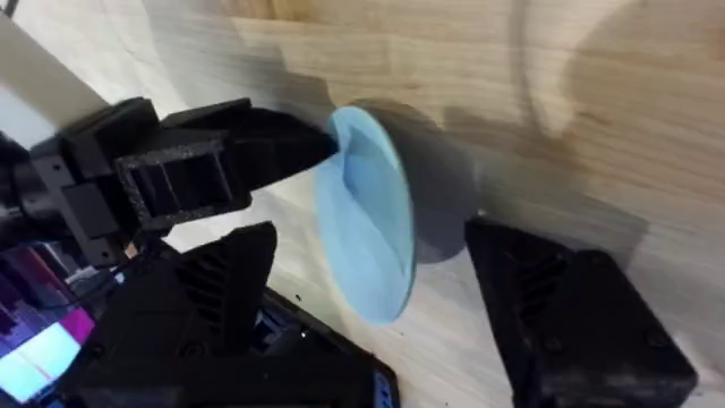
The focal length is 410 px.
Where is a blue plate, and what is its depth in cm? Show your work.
Pixel: (360, 183)
Edge pixels: (345, 108), (385, 322)
Apparent size = √((385 - 345)² + (322 - 108)²) = 218 px
True size ≈ 10.8 cm
Depth = focal length · true size / apparent size = 410 · 10.8 / 218 = 20.3 cm
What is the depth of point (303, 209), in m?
0.315
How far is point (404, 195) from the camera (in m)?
0.171
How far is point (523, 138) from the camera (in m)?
0.166
